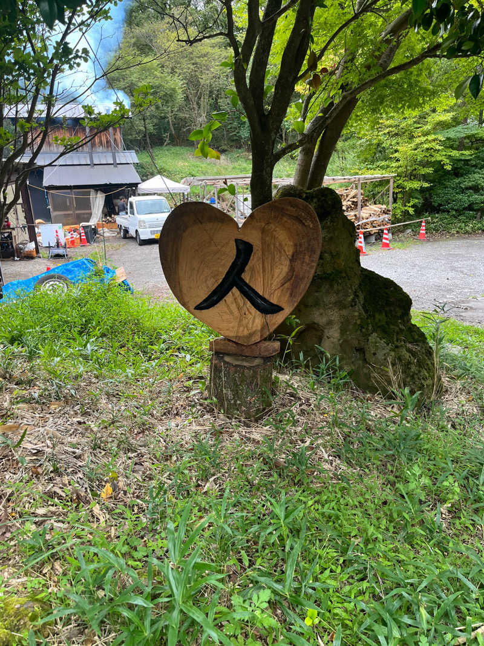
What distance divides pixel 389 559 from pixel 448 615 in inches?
9.1

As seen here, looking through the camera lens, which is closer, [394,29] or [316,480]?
[316,480]

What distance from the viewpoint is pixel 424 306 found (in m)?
6.98

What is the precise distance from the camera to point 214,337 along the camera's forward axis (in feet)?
11.0

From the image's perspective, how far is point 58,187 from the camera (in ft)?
58.6

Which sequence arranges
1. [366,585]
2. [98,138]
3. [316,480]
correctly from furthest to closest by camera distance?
1. [98,138]
2. [316,480]
3. [366,585]

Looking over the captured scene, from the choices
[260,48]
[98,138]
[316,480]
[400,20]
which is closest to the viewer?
[316,480]

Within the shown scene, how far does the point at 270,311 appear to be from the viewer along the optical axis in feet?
7.55

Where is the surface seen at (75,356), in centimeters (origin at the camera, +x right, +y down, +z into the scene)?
(-119, 24, 289)

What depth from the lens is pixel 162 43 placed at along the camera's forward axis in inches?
449

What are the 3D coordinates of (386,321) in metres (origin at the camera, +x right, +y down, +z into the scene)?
(1.07, -0.01, 2.98)

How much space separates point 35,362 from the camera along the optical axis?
275cm

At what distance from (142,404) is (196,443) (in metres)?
0.48

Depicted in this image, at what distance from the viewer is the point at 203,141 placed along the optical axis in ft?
7.13

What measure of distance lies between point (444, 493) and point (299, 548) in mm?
846

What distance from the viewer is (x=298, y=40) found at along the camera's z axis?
2600mm

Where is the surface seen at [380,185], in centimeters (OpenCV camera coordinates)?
(575, -568, 1662)

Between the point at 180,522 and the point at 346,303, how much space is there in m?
1.96

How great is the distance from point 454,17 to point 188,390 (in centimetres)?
239

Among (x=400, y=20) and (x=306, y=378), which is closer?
(x=306, y=378)

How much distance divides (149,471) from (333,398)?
46.4 inches

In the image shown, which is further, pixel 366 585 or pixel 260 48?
pixel 260 48

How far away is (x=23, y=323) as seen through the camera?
3410mm
